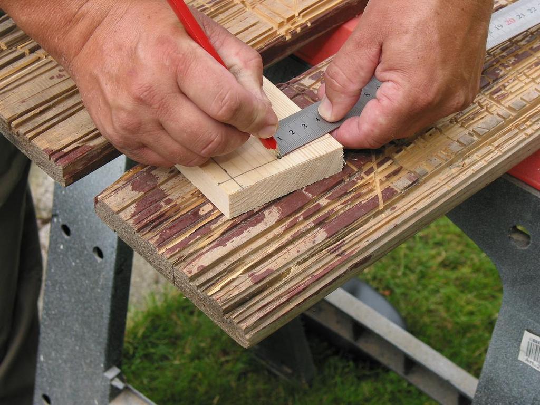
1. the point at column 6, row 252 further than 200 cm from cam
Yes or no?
no
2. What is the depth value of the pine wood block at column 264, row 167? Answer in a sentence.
The photo places the pine wood block at column 264, row 167 at a depth of 65 cm.
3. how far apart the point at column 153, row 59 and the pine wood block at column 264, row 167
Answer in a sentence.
The distance separating the point at column 153, row 59 and the pine wood block at column 264, row 167 is roughly 10 cm.
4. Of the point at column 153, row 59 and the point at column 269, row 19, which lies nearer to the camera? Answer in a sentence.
Between the point at column 269, row 19 and the point at column 153, row 59, the nearer to the camera turns out to be the point at column 153, row 59.
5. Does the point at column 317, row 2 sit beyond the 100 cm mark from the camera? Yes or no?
no
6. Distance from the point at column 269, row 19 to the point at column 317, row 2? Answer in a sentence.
From the point at column 317, row 2 to the point at column 269, row 19 it is 4 cm.
